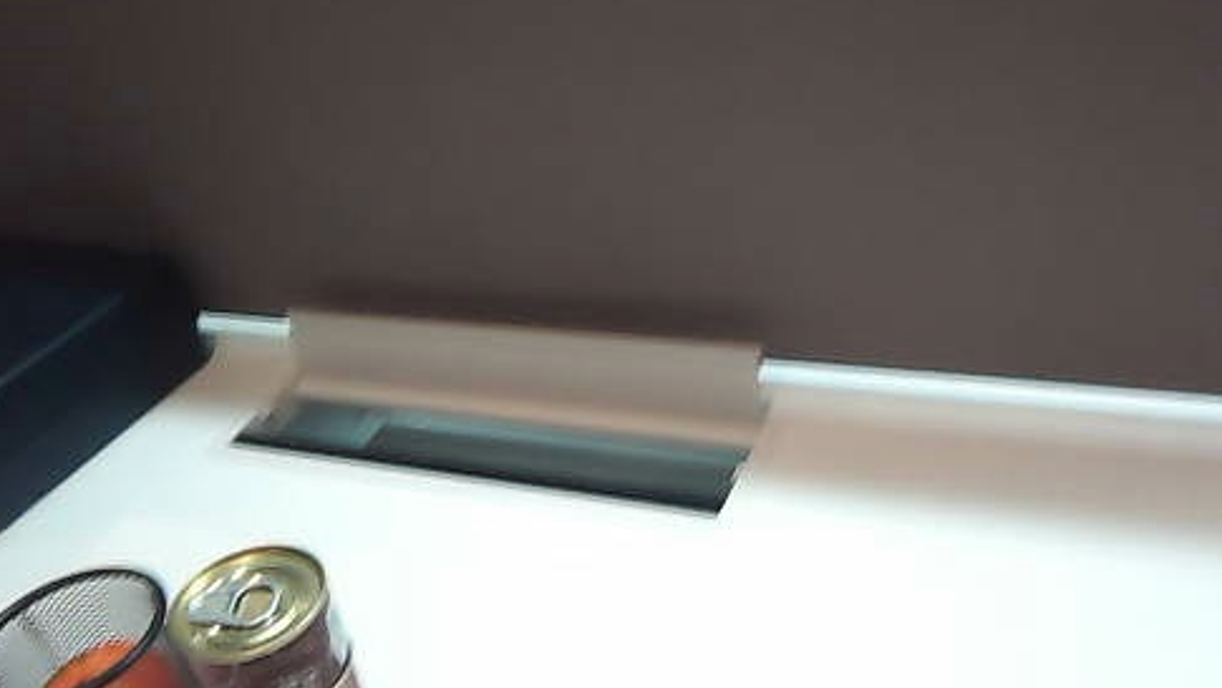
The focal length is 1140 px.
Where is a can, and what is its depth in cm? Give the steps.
Pixel: (253, 623)
Edges: (193, 668), (328, 601)
Span in the image = sqrt((328 - 193)**2 + (668 - 601)**2) = 151 px
Physical span ~ 4.9 cm
Distance = focal length * physical span / span in the image = 1140 * 4.9 / 151 = 37.0 cm
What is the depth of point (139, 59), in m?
0.825
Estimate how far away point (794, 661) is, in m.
0.568
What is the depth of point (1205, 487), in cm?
61.8
